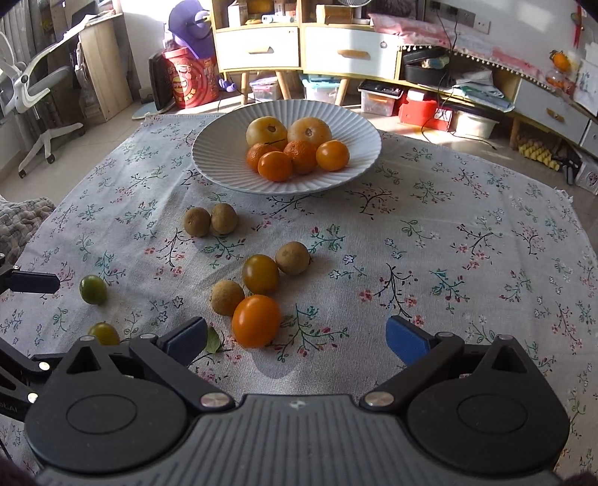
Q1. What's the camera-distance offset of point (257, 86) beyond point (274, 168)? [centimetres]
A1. Looks like 84.9 cm.

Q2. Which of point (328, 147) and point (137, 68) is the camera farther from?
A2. Point (137, 68), it's more distant.

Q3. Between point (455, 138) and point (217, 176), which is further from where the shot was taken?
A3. Point (455, 138) is further away.

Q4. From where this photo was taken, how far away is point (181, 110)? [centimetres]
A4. Roughly 119.7 cm.

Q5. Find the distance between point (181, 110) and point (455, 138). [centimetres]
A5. It comes to 130.4 cm.

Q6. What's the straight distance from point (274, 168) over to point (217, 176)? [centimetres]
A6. Straight line: 5.4 cm.

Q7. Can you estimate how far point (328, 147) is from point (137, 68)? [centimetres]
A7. It comes to 182.8 cm.

